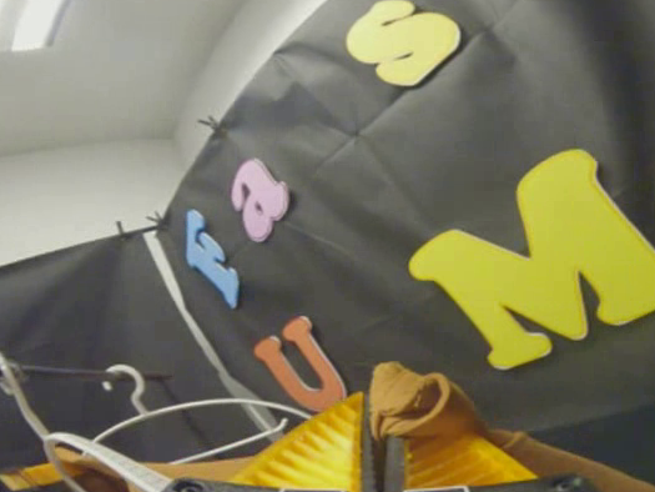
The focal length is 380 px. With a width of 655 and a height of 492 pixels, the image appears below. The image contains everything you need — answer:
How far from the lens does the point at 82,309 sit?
3.373 feet

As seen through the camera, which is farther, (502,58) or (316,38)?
(316,38)

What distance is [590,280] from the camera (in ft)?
1.31

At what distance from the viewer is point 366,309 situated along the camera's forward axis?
2.268 feet

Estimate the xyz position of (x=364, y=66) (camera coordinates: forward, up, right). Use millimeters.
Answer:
(541, 331, 49)

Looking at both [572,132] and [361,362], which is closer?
[572,132]

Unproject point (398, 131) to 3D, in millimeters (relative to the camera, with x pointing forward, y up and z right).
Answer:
(535, 196, 101)

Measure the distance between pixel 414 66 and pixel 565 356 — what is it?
0.54 meters

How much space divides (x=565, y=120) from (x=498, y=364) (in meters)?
0.44

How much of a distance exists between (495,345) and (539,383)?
0.11m

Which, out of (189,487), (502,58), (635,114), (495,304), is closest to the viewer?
(189,487)

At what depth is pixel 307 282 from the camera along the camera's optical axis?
2.542ft

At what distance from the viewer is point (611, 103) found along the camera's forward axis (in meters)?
0.31

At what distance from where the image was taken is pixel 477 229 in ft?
1.65

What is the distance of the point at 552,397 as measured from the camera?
494 mm

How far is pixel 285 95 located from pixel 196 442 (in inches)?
39.89

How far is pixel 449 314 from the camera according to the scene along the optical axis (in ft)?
1.92

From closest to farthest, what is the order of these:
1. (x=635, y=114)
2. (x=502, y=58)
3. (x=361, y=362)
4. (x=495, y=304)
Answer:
(x=635, y=114) < (x=502, y=58) < (x=495, y=304) < (x=361, y=362)

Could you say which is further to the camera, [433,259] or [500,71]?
[433,259]

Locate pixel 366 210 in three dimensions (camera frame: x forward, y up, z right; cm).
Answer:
(62.3, 6.7, 6.3)

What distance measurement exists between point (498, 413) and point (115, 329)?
1068mm

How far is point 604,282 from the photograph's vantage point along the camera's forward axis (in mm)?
386

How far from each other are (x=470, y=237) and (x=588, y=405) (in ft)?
1.24
